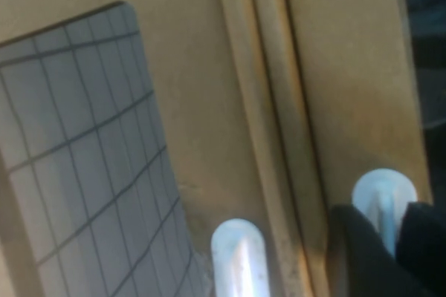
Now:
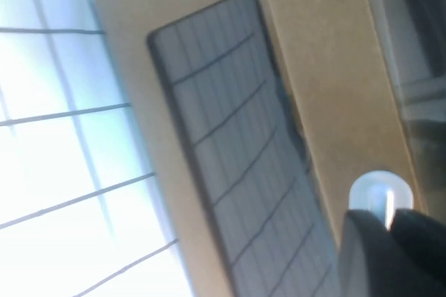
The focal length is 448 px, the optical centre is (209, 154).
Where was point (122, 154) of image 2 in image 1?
out of view
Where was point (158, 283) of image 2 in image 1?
out of view
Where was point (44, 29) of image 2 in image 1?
out of view
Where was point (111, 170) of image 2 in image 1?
out of view
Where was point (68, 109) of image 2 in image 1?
out of view
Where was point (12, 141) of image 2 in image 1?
out of view
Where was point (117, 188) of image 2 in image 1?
out of view
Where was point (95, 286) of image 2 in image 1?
out of view
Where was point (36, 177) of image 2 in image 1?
out of view
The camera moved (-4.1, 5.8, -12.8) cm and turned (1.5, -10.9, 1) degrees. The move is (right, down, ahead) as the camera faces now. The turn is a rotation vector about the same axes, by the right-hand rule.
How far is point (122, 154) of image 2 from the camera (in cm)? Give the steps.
Same point in image 1: out of view, so can't triangulate
Depth by eye ~ 29.6 cm
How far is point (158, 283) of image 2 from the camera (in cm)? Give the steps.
Same point in image 1: out of view, so can't triangulate
Depth by eye ~ 29.7 cm
